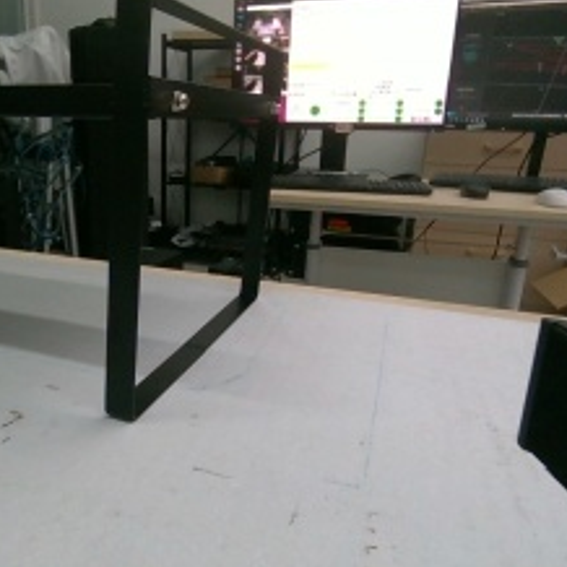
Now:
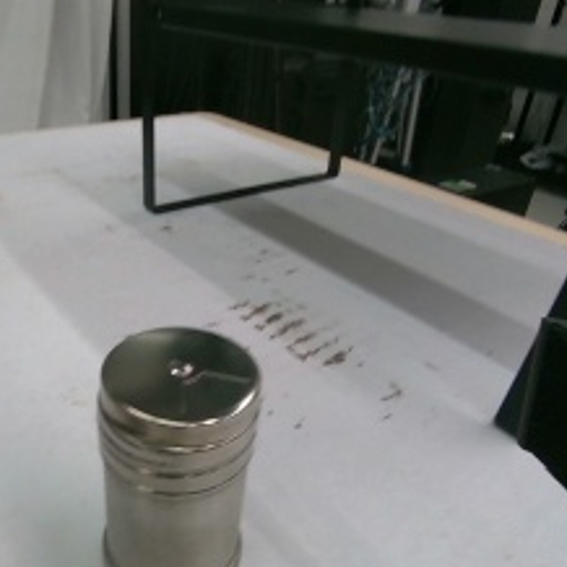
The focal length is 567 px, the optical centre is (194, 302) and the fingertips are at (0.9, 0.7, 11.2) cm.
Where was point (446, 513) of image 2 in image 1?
[61, 500]
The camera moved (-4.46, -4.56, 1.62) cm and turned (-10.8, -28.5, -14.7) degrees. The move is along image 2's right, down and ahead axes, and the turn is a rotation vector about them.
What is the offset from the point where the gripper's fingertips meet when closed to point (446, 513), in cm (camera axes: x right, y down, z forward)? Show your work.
Match in image 1: (61, 500)
Lens distortion: small
Without the rotation = (61, 500) rotated by (10.8, 28.5, 14.7) degrees = (315, 382)
Parallax in x = 315 - 446 = -131 px
Pixels from centre = 315 - 194 = 121 px
Depth = (focal length · move right - pixels from centre · move ahead) / parallax = (567 · (-4.46) - 121 · 1.62) / (-131) = (-2528.82 - 196.02) / (-131) = -2724.84 / (-131) = 20.8 cm
Right of the camera = (x - centre x) · depth / focal length = (446 - 194) · 20.8 / 567 = 9.2 cm
Down from the camera = (y - centre y) · depth / focal length = (513 - 302) · 20.8 / 567 = 7.7 cm
Offset = (right, down, depth) - fingertips = (9.2, 7.7, 20.8) - (0.9, 0.7, 11.2) = (8.3, 7.0, 9.6) cm
Would the fingertips close on that exact spot? no
